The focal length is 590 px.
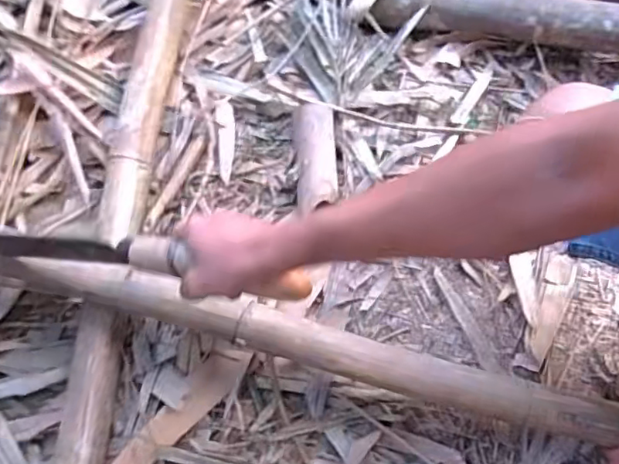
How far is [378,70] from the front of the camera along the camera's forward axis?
881 millimetres

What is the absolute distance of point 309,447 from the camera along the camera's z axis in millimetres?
680

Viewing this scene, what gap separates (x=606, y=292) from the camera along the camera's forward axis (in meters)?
0.737

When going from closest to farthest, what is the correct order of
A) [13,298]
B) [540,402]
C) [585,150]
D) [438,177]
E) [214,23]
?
[585,150], [438,177], [540,402], [13,298], [214,23]

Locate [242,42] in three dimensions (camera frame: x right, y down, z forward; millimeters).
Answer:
(-95, -277, 894)

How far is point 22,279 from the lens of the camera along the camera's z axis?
683mm

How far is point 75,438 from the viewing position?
0.642 meters

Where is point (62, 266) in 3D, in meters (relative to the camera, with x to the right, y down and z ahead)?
(-0.257, 0.038, 0.649)

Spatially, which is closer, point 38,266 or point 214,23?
point 38,266

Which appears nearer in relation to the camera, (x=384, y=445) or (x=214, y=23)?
(x=384, y=445)

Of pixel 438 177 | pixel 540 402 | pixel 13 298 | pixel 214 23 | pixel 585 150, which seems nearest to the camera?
pixel 585 150

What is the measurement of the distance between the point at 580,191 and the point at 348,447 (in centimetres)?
43.9

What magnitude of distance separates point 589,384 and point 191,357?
0.480m

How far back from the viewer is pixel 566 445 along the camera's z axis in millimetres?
652

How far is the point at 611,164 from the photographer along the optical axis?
0.337 m

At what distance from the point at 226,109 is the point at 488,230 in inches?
20.22

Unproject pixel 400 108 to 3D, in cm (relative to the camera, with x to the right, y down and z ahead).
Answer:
(13.1, -17.4, 83.5)

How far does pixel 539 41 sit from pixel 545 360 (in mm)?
487

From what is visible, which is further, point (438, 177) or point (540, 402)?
point (540, 402)

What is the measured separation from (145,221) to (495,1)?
23.35 inches

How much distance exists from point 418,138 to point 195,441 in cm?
48.3

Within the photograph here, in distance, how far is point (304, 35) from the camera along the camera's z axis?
86.9 cm

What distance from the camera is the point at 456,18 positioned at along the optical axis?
2.906ft
